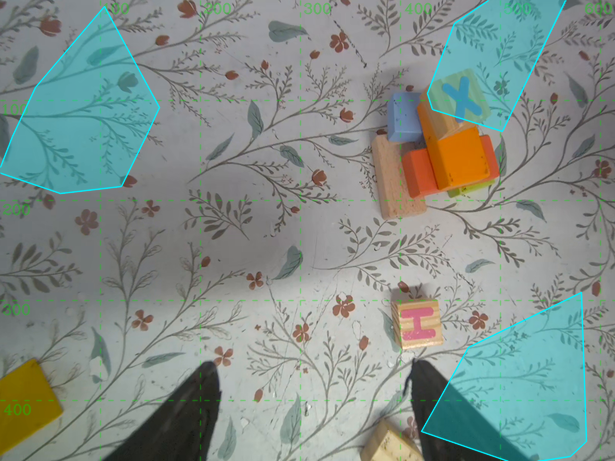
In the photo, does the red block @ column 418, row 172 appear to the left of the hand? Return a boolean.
False
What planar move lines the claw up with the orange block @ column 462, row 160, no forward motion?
Right: 9.4 cm and up: 5.0 cm
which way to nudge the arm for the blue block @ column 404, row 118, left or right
Right
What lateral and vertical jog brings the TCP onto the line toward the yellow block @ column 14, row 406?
Left: 19.3 cm and down: 8.2 cm
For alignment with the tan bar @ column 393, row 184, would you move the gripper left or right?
Right
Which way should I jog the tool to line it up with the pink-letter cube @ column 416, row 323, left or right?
Right
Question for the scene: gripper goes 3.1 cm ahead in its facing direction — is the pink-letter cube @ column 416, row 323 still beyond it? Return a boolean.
True
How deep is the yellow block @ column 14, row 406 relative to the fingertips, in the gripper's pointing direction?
4.0 cm
